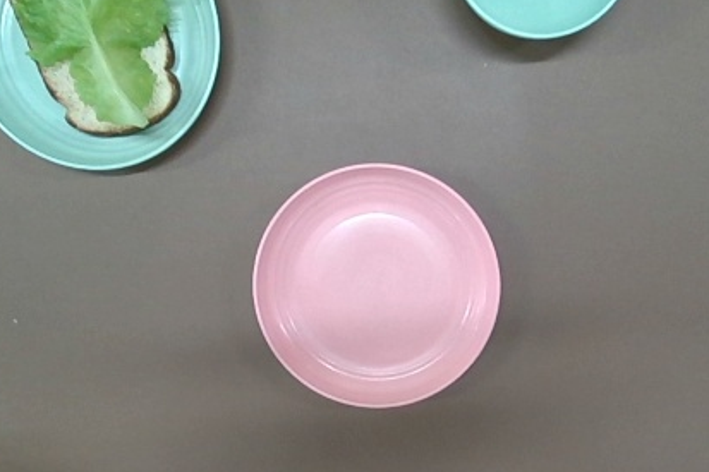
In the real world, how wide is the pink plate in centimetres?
~19.8 centimetres.

